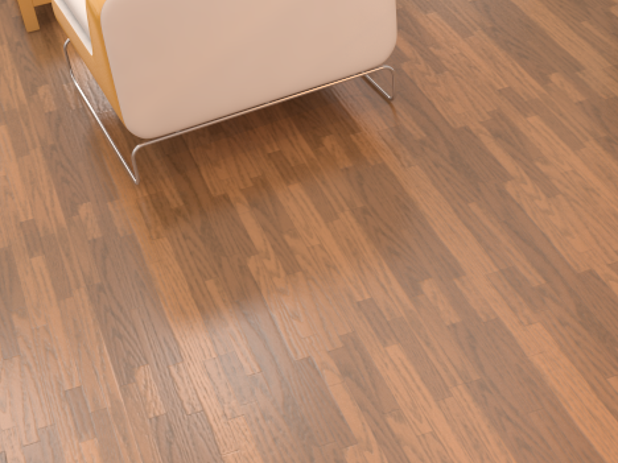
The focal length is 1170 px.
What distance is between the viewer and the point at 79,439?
2.83 meters

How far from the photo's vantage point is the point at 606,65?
397cm

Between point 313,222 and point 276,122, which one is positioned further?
point 276,122

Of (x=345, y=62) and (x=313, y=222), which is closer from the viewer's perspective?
(x=313, y=222)

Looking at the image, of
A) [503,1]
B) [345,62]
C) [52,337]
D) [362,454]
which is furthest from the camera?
[503,1]

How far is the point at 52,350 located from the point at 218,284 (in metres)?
0.49

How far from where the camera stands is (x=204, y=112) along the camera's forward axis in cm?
360

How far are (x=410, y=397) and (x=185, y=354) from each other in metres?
0.61

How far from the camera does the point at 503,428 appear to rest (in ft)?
8.93

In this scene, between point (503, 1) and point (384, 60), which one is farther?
point (503, 1)

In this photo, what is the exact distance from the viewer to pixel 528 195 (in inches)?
135

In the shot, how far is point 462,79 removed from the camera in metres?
3.99

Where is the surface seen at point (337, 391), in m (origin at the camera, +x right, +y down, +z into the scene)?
(0.07, 0.40, 2.88)

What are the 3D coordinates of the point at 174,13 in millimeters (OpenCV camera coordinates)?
(-380, -613, 3385)

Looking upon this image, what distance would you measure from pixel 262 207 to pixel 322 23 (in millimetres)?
590

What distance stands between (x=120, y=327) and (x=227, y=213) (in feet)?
1.82

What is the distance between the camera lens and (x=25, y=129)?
4024 mm

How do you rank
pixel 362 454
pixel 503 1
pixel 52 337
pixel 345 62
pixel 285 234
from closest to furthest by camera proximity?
pixel 362 454 → pixel 52 337 → pixel 285 234 → pixel 345 62 → pixel 503 1

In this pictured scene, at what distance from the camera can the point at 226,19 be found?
11.4ft

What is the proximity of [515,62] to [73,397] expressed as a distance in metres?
1.97

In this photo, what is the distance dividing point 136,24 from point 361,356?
45.5 inches

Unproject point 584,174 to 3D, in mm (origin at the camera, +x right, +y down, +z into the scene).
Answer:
(812, -165, 3493)

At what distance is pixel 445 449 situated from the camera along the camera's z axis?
269 cm
